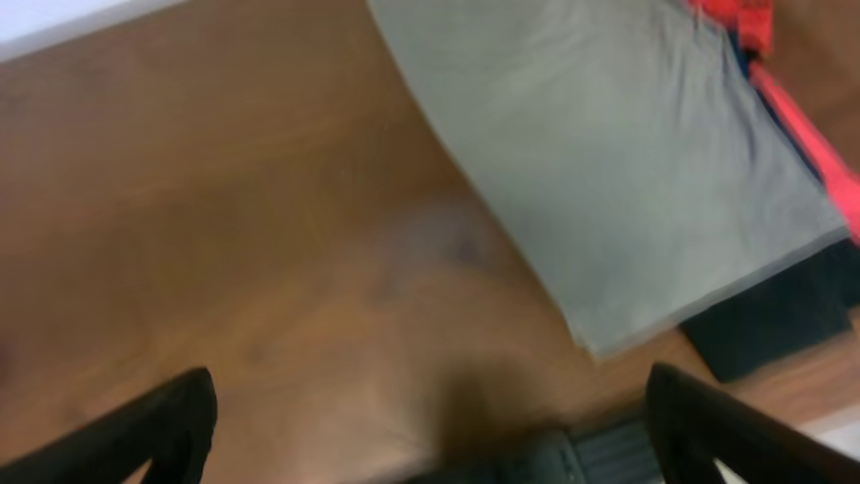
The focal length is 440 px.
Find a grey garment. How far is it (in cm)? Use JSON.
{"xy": [622, 152], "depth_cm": 45.3}
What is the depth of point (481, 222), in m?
0.46
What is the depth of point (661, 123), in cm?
45.8
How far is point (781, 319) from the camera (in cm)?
38.7
